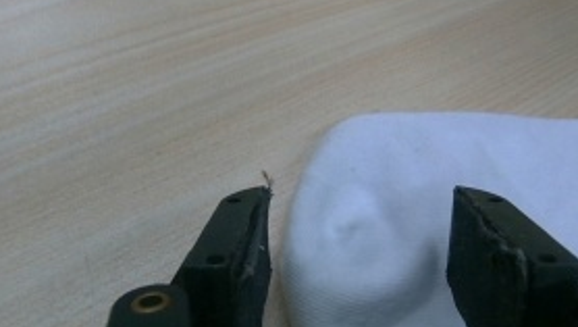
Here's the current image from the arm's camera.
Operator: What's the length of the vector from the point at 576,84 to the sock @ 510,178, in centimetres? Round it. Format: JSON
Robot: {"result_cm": 7}
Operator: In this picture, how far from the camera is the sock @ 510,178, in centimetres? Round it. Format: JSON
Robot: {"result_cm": 14}
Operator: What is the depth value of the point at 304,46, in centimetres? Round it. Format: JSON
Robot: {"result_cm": 16}
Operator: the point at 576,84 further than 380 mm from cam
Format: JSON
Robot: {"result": false}
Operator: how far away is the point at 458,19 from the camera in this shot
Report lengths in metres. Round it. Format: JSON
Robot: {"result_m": 0.18}
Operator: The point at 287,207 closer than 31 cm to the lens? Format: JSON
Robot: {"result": true}
